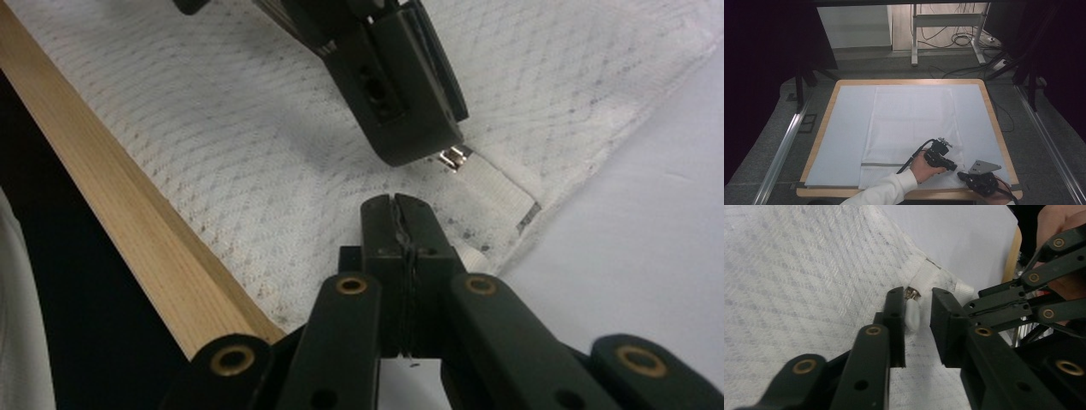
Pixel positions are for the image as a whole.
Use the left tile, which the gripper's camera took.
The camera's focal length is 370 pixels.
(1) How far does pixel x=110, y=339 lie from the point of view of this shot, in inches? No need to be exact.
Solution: It's 5 in away.
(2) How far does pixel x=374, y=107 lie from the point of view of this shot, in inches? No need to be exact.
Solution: It's 4 in away.
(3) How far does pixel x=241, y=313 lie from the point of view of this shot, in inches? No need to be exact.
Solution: It's 5 in away.
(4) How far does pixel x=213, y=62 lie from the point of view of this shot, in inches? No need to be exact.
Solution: It's 6 in away.
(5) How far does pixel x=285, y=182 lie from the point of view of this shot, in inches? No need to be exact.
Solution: It's 5 in away.
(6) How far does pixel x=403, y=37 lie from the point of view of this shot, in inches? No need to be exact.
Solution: It's 4 in away.
